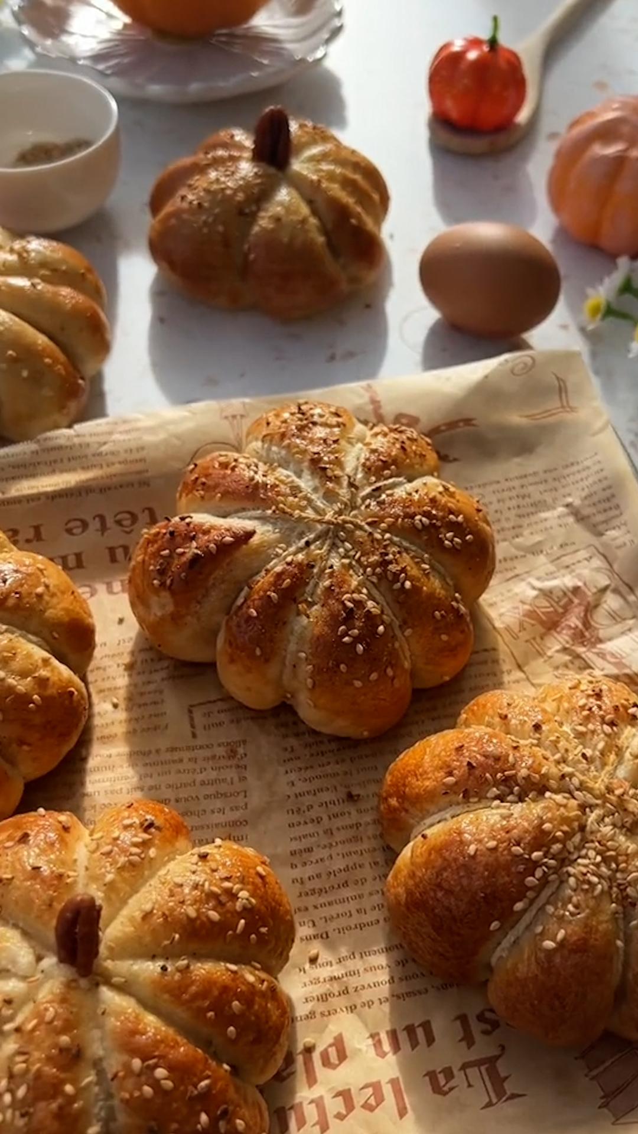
Check which of the pumpkin-shaped bread roll @ (319, 568) and the bread roll with pecan stem @ (269, 218) is farther from the camera.
Answer:
The bread roll with pecan stem.
Give me the depth of the brown egg @ (491, 279). Report lengths in centimeters.
Answer:
~63.5 cm.
Please check if the red mini pumpkin @ (477, 83)'s width goes beyond 2 cm.
Answer:
Yes.
the pumpkin-shaped bread roll @ (319, 568) how wide
Report lengths in centimeters.
Answer:
~10.4 cm.
Quick check: width of the brown egg @ (491, 279), in centimeters?
Answer:
~4.2 cm.
Teleop here, how wide is the bread roll with pecan stem @ (269, 218) so I can set the jaws, in centimeters?
Answer:
~8.9 cm.
